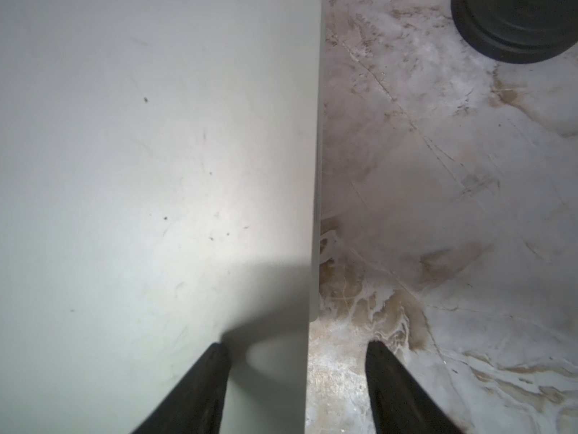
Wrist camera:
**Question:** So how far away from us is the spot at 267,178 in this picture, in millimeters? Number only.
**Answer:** 88

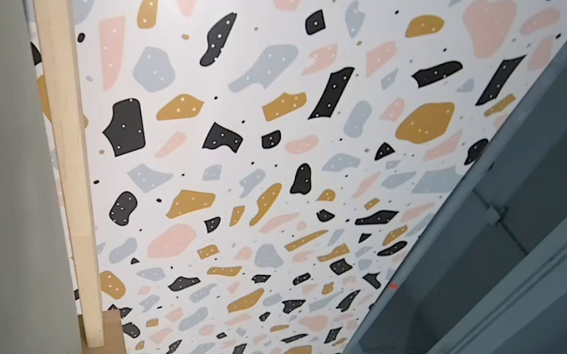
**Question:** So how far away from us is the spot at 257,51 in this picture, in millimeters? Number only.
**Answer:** 384

